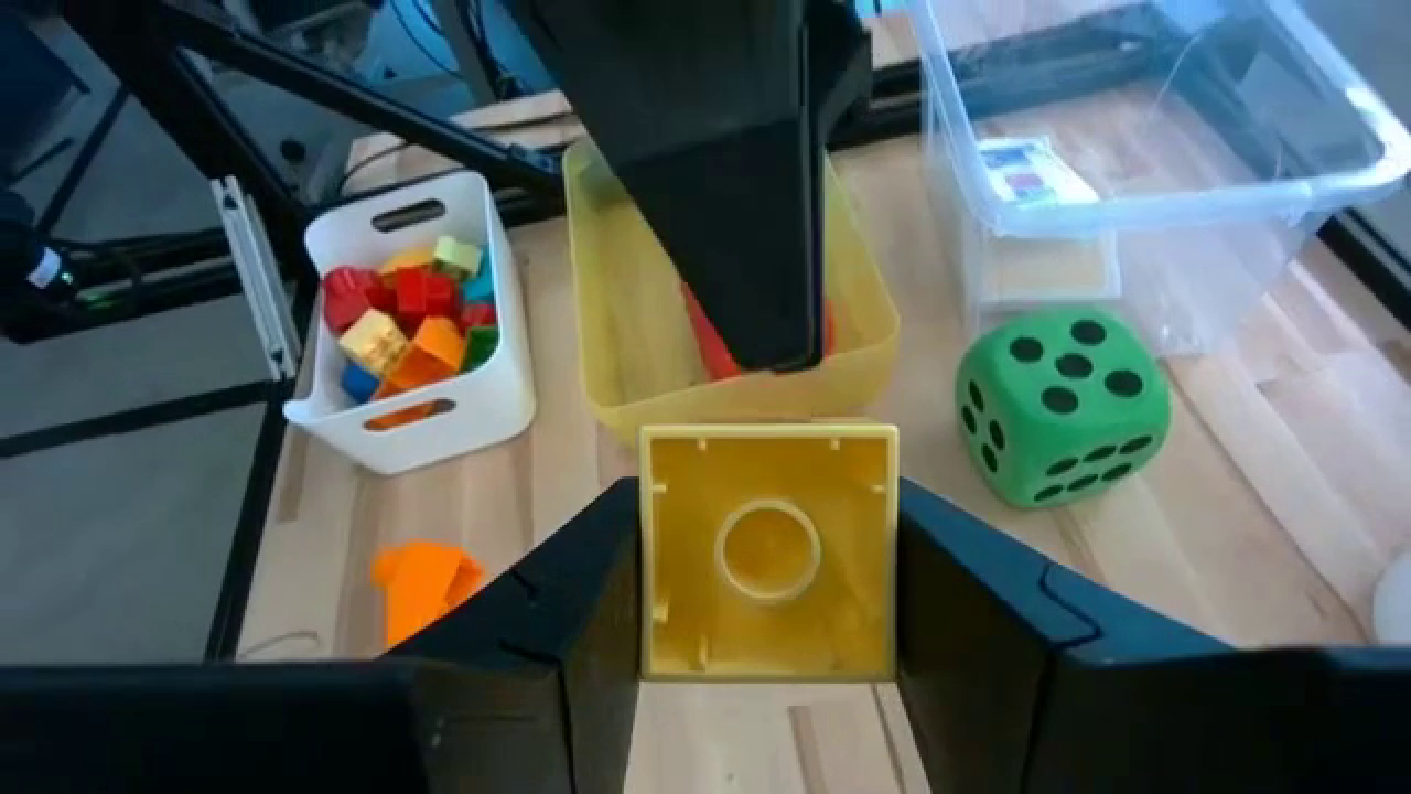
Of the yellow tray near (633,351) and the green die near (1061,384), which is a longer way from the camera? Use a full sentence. Between the yellow tray near (633,351) and the green die near (1061,384), the greater distance from the camera belongs to the yellow tray.
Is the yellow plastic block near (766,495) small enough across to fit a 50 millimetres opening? Yes.
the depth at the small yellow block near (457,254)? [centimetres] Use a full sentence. From the viewpoint of this photo, the small yellow block near (457,254) is 52.6 centimetres away.
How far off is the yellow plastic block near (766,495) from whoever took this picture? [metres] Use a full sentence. The yellow plastic block near (766,495) appears at a camera distance of 0.088 metres.
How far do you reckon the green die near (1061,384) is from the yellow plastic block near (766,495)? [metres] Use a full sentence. The real-world distance between the green die near (1061,384) and the yellow plastic block near (766,495) is approximately 0.312 metres.
